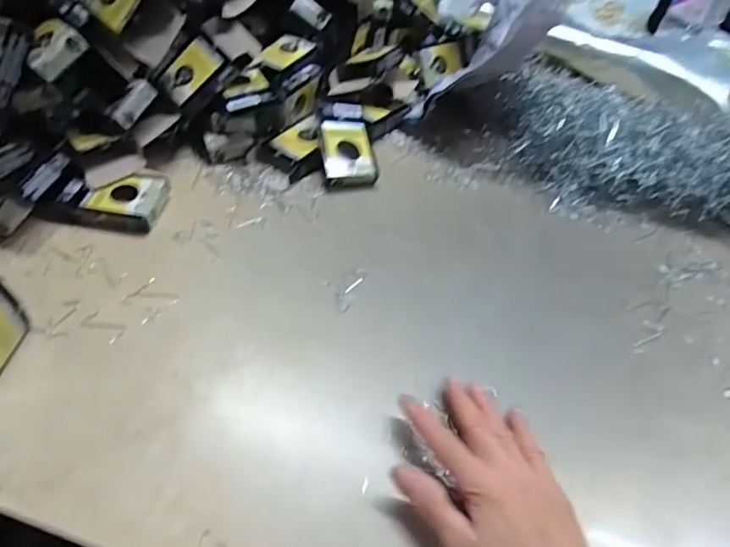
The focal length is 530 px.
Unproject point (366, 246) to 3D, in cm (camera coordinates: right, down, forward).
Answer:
(0.1, -2.5, 49.1)

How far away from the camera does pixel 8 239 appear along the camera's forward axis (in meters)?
0.464

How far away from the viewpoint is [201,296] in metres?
0.443

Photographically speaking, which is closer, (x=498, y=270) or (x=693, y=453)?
(x=693, y=453)

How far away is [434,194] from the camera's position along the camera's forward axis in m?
0.555

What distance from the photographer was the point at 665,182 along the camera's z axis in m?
0.543

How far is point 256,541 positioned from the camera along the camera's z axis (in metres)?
0.328

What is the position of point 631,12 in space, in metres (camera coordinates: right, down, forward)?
(0.450, -0.441, 0.900)

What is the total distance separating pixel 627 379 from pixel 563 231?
16.8 cm

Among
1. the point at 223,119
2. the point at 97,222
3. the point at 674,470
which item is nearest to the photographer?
the point at 674,470

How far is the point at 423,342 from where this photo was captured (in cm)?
43.8

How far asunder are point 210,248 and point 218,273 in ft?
0.110

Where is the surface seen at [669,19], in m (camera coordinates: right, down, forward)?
(0.452, -0.377, 0.792)

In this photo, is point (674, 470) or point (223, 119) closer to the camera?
point (674, 470)

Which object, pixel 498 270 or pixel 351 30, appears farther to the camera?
pixel 351 30

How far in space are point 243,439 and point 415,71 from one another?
48.3 cm

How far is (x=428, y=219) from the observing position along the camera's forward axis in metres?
0.525

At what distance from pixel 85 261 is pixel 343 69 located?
365mm

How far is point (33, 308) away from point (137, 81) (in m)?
0.237

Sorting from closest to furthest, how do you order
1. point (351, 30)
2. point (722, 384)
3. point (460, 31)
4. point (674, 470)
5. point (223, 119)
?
point (674, 470)
point (722, 384)
point (223, 119)
point (351, 30)
point (460, 31)

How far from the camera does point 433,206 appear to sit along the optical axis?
54.1 cm

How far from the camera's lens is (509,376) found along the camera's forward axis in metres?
0.423

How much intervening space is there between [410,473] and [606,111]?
1.378ft
